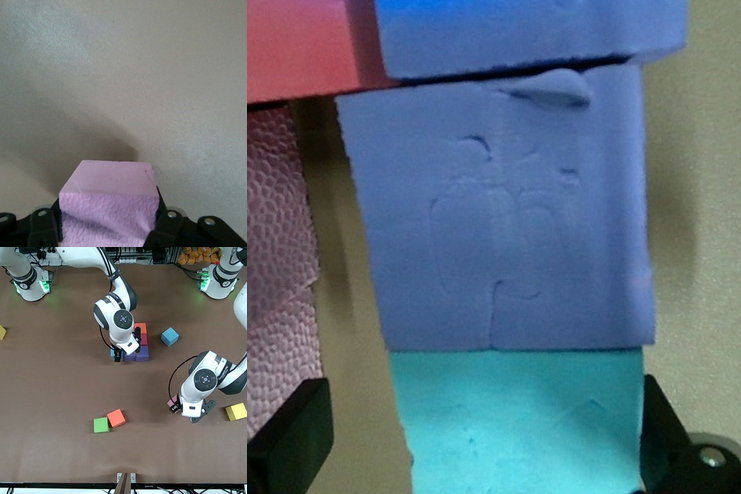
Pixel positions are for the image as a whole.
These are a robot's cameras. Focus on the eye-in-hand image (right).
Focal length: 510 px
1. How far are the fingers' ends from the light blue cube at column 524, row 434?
about 5.0 cm
